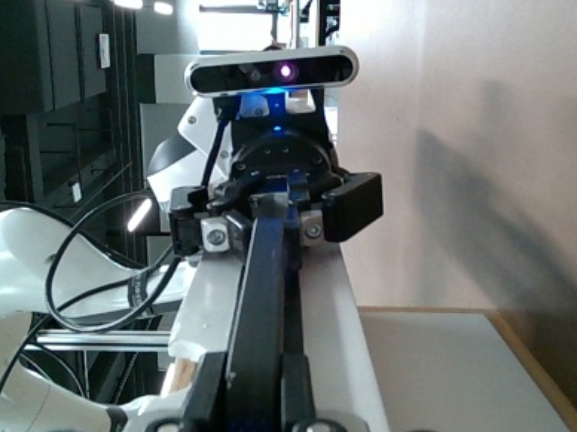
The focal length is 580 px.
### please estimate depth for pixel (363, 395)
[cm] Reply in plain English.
Pixel (363, 395) sits 19.0 cm from the camera.

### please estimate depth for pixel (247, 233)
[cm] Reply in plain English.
Pixel (247, 233) sits 28.4 cm from the camera.

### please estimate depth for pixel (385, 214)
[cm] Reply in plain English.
Pixel (385, 214) sits 79.3 cm from the camera.

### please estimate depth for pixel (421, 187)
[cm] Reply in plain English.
Pixel (421, 187) sits 60.3 cm from the camera.

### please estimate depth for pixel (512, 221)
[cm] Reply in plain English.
Pixel (512, 221) sits 37.9 cm from the camera.

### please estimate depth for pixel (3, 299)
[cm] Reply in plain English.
Pixel (3, 299) sits 56.6 cm from the camera.

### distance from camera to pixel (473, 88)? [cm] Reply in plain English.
Looking through the camera, pixel (473, 88) is about 44.7 cm away.

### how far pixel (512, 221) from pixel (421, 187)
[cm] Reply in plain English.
The straight-line distance between pixel (512, 221) and pixel (421, 187) is 22.7 cm.

